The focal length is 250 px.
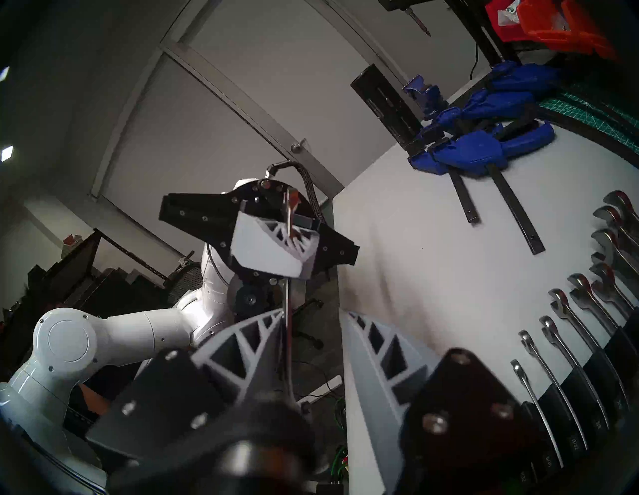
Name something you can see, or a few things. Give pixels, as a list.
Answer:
- wrench (288, 294)

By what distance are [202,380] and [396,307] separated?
0.269 meters

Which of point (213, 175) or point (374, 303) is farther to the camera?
point (213, 175)

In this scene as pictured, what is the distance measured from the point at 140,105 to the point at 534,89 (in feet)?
8.837

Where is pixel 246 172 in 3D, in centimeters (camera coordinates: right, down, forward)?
(-65.2, -69.3, 226.7)

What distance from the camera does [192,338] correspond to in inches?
16.25

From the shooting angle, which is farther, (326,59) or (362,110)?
(362,110)

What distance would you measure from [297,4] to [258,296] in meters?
2.272

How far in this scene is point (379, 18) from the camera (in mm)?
1489

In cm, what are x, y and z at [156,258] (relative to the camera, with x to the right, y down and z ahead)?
(-180.0, 14.8, 260.9)

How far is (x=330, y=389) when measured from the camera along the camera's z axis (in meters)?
1.396

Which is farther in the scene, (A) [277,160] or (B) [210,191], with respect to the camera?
(B) [210,191]

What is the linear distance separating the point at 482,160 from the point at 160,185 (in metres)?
2.780

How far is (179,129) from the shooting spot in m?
2.038

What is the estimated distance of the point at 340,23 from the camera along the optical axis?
1.588m

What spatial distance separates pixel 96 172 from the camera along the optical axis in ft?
7.205

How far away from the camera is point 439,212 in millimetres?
342

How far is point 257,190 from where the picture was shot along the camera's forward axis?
0.176 meters
